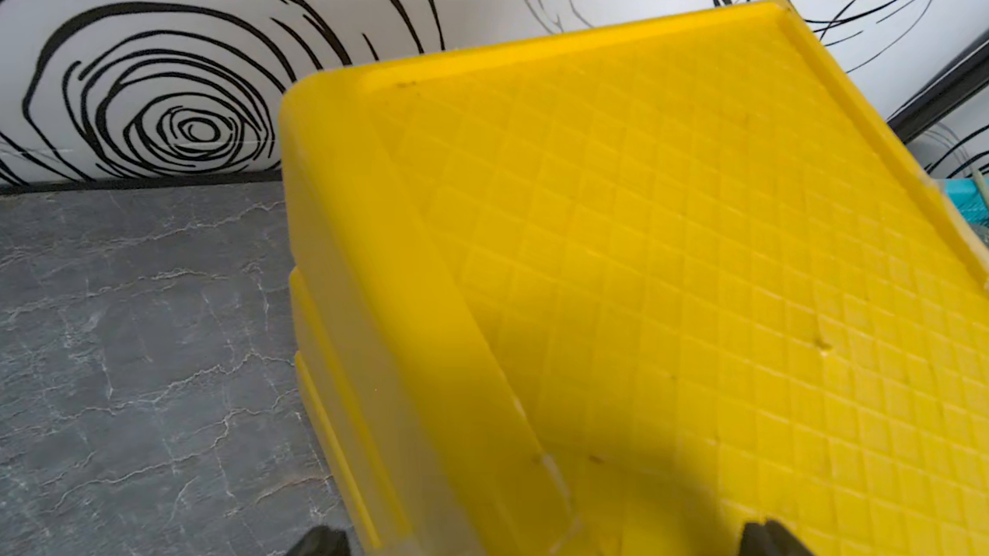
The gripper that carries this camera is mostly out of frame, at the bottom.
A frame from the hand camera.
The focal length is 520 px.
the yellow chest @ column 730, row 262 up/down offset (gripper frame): 2.7 cm up
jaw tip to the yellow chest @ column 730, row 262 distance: 7.5 cm
